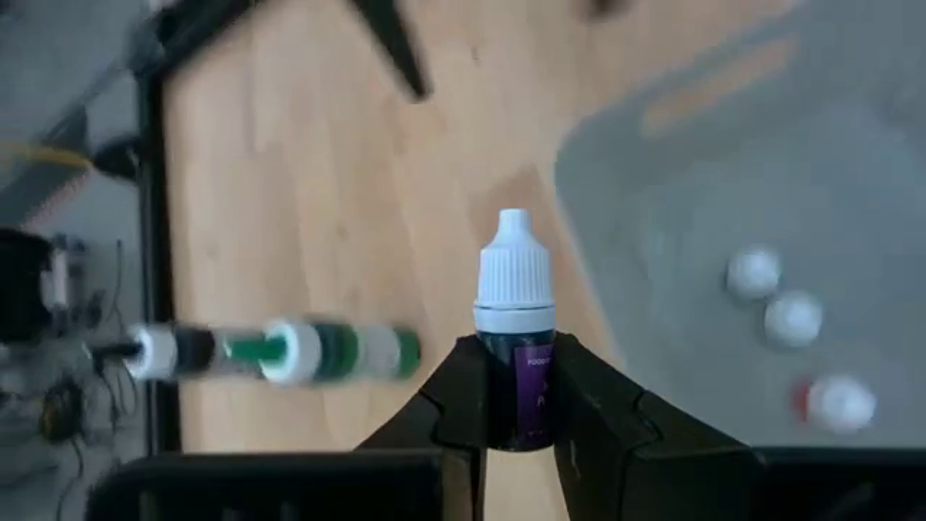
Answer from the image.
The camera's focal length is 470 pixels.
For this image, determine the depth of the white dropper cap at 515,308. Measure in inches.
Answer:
About 3.7 in
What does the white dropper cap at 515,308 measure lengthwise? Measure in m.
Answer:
About 0.027 m
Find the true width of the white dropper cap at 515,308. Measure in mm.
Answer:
About 15 mm
